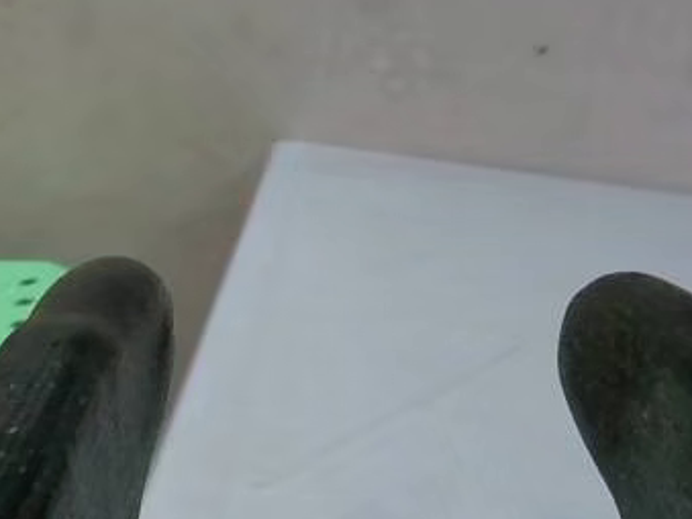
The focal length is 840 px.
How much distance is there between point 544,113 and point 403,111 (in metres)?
0.14

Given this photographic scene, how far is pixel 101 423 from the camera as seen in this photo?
7.0 cm

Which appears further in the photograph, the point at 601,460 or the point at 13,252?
the point at 13,252

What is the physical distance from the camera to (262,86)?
83.2 cm

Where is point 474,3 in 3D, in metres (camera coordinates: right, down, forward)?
(0.128, -0.256, 0.824)

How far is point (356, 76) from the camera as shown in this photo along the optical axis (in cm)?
83.7

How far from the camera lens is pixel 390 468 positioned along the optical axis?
318mm

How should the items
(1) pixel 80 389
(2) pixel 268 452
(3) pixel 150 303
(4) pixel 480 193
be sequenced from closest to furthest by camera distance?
(1) pixel 80 389 < (3) pixel 150 303 < (2) pixel 268 452 < (4) pixel 480 193

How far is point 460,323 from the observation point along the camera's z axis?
1.495 feet

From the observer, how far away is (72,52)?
806 mm

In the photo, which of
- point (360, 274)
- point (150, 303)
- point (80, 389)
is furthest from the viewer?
point (360, 274)

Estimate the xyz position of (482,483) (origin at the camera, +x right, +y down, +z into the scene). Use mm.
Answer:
(52, 85, 319)

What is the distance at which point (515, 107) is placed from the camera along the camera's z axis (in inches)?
33.62

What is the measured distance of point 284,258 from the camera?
505 mm

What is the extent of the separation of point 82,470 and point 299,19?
79.3cm

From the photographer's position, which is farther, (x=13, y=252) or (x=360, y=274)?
(x=13, y=252)

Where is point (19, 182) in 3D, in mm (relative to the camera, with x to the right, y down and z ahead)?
(-340, -80, 847)

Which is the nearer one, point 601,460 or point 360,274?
point 601,460

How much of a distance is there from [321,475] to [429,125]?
599 millimetres

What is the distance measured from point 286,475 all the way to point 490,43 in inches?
24.84

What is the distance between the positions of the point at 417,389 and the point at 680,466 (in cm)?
30.5

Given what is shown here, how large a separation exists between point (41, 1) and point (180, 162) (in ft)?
0.68

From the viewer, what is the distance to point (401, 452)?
330mm
